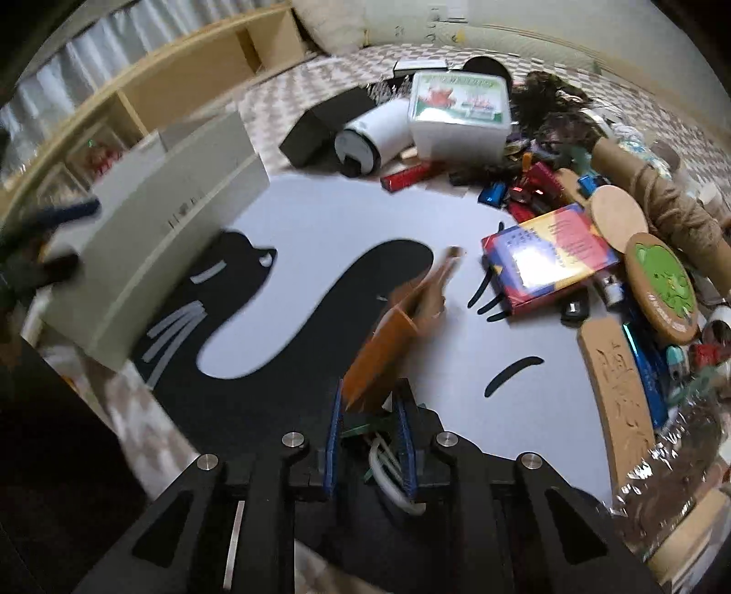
Prompt: distance camera the colourful box seen at (548, 258)
Answer in a sentence.
Response: Along the camera's viewing axis, the colourful box seen at (548, 258) is 15.8 centimetres out.

Prompt: How far is the point at (474, 300) from me, looking through this camera? Answer in a sentence.
Response: The z-distance from the camera to the point at (474, 300) is 18.6 centimetres.

Prompt: How far does the camera sit from the cat-pattern mat seen at (320, 220)? Answer in a sentence.
Response: The camera sees the cat-pattern mat seen at (320, 220) at a depth of 26.3 centimetres.

